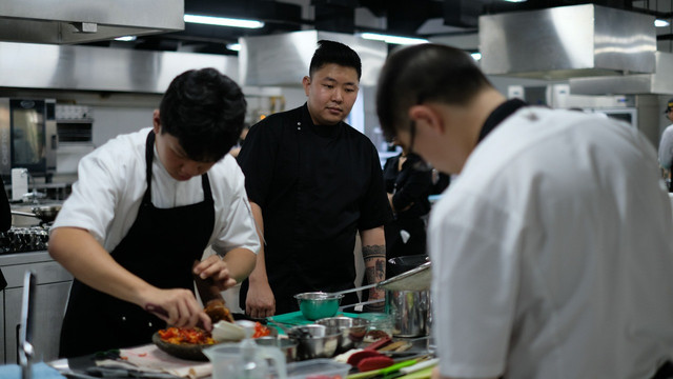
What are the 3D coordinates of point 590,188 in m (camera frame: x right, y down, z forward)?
(0.38, 0.00, 1.11)

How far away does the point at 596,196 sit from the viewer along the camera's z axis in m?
1.12

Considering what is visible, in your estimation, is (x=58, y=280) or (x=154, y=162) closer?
(x=154, y=162)

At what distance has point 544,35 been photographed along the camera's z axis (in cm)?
600

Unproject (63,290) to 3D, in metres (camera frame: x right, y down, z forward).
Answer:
(-1.45, 0.53, 3.90)

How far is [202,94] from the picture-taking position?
5.74 feet

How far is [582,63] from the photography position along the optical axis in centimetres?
580

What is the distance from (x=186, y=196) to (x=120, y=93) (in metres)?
7.30

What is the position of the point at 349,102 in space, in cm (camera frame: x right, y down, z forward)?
(5, -34, 284)

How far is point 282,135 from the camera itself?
9.31ft

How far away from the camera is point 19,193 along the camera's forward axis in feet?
20.2

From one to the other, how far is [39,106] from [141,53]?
1346 mm

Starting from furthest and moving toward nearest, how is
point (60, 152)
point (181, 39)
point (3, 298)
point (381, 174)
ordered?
point (181, 39) > point (60, 152) > point (3, 298) > point (381, 174)

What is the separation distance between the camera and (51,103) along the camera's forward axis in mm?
7941

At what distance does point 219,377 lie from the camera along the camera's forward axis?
4.86 ft

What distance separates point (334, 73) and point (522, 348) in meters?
1.78

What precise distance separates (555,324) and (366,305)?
1414 mm

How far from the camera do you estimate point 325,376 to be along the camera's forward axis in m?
1.52

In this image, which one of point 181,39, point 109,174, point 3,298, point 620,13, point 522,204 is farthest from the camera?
point 181,39

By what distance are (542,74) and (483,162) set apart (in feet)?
18.3

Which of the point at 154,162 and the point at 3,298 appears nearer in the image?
the point at 154,162

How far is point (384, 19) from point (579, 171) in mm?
11665

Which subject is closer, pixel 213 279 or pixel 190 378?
pixel 190 378
